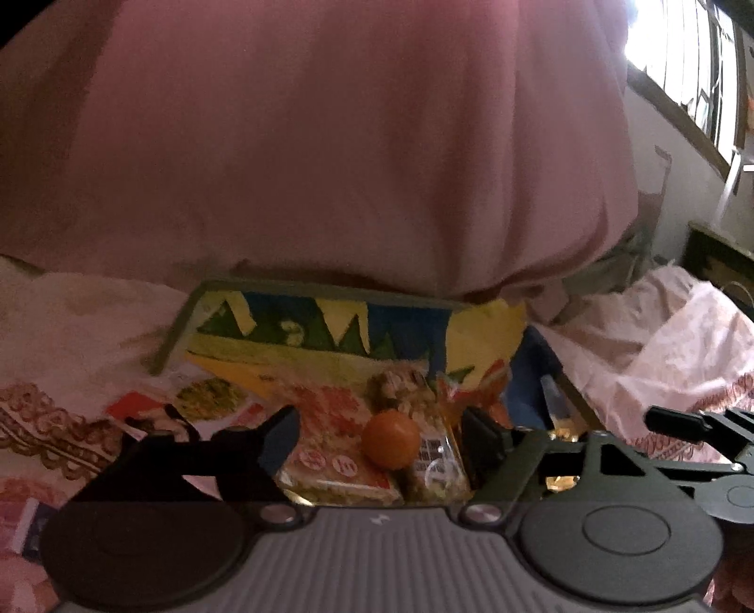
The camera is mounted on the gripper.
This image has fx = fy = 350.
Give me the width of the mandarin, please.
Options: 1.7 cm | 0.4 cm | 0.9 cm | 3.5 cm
3.5 cm
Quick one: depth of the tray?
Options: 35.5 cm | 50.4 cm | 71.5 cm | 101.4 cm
35.5 cm
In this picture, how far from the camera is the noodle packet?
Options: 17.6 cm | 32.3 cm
17.6 cm
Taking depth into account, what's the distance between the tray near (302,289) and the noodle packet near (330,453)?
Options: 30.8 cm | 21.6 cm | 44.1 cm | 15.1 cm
21.6 cm
